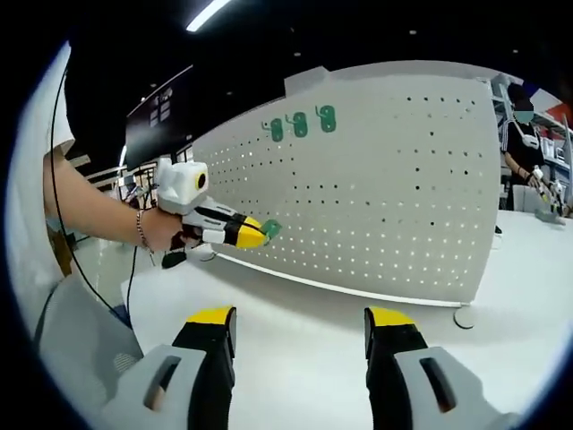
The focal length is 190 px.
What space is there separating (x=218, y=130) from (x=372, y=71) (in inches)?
107.29

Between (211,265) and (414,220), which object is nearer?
(414,220)

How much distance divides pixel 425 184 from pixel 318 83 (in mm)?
2960

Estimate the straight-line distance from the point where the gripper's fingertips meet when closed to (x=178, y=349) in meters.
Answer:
0.096

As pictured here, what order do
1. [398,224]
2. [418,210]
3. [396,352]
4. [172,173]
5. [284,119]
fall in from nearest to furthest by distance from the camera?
1. [396,352]
2. [172,173]
3. [418,210]
4. [398,224]
5. [284,119]

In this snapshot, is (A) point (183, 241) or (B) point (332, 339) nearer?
(B) point (332, 339)

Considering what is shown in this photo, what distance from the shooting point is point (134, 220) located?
0.688ft

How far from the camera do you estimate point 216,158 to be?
0.444 metres

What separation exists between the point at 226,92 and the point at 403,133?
3740 millimetres

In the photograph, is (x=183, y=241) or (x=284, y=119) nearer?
(x=183, y=241)

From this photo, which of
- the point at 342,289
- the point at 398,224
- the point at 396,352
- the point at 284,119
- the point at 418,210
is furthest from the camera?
the point at 342,289

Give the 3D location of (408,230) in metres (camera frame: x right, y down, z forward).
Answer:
(0.169, 0.016, 0.252)

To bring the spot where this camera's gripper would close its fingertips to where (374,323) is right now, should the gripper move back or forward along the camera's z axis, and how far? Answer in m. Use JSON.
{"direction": "back", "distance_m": 0.051}

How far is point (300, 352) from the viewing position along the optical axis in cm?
22.5

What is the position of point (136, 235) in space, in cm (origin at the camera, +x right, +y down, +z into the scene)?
(-24.4, 2.3, 21.1)

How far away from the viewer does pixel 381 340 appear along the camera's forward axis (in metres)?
0.061

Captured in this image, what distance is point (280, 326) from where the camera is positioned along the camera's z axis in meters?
0.281

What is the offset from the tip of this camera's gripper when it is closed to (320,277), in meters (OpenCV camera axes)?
(0.036, 0.061, 0.244)

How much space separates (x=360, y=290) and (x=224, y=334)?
31.1 centimetres

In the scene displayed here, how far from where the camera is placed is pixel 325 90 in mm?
250

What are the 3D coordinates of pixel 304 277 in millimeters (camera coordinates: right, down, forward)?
(17, 122, 394)

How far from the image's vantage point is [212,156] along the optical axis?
45.0cm

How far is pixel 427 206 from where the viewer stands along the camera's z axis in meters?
0.225

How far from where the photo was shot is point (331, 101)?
0.253 m

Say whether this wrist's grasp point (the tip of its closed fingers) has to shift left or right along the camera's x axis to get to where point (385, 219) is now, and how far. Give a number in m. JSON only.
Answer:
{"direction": "right", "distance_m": 0.124}

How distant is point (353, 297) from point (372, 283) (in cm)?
4.7

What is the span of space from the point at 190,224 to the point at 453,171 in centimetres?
37.5
